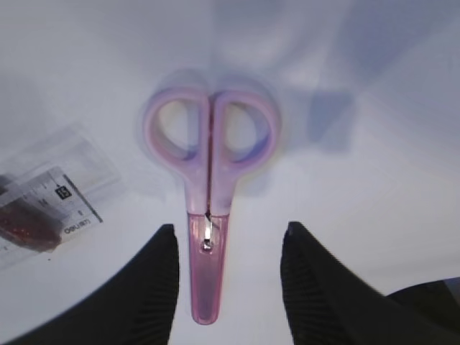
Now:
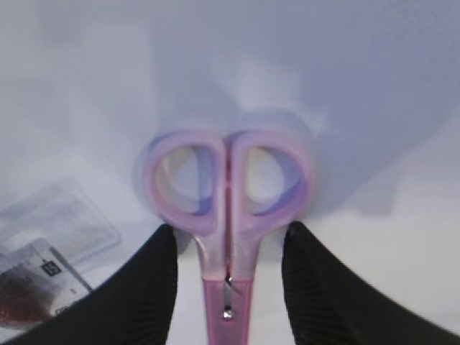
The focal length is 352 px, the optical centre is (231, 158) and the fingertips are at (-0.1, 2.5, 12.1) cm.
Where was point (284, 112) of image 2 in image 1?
[256, 74]
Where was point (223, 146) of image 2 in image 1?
[207, 102]
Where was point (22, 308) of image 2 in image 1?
[37, 228]
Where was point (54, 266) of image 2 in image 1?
[65, 190]
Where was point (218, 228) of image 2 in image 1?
[201, 170]
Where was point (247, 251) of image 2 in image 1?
[225, 191]
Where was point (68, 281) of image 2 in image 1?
[77, 204]
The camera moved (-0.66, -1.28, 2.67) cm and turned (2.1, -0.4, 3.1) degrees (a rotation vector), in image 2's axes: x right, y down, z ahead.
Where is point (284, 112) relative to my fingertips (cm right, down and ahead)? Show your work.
In image 1: (256, 74)
Lens distortion: small
Without the rotation = (256, 74) rotated by (-2.1, 0.4, -3.1) degrees = (254, 86)
Parallax in x = 254 − 284 = -30 px
Pixels from centre = 254 − 231 = 23 px
Depth = (focal length × move right − pixels from centre × move ahead) / parallax = (352 × (-0.66) − 23 × 2.67) / (-30) = (-232.32 − 61.41) / (-30) = -293.73 / (-30) = 9.8 cm
Right of the camera = (x − centre x) × depth / focal length = (284 − 231) × 9.8 / 352 = 1.5 cm
Down from the camera = (y − centre y) × depth / focal length = (112 − 158) × 9.8 / 352 = -1.3 cm
From the fingertips = (right, down, depth) − fingertips = (1.5, -1.3, 9.8) − (-0.1, 2.5, 12.1) = (1.6, -3.8, -2.3) cm
Is that point where the fingertips would close? no
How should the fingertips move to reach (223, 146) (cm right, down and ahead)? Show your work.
In image 1: (207, 102)
Lens distortion: small
Without the rotation = (207, 102) rotated by (-2.1, 0.4, -3.1) degrees = (207, 116)
Parallax in y = 116 − 146 = -30 px
Pixels from centre = 116 − 158 = -42 px
Depth = (focal length × move down − pixels from centre × move ahead) / parallax = (352 × (-1.28) − (-42) × 2.67) / (-30) = (-450.56 − (-112.14)) / (-30) = -338.42 / (-30) = 11.3 cm
Right of the camera = (x − centre x) × depth / focal length = (223 − 231) × 11.3 / 352 = -0.3 cm
Down from the camera = (y − centre y) × depth / focal length = (146 − 158) × 11.3 / 352 = -0.4 cm
From the fingertips = (right, down, depth) − fingertips = (-0.3, -0.4, 11.3) − (-0.1, 2.5, 12.1) = (-0.2, -2.9, -0.8) cm
Is that point where the fingertips would close? no
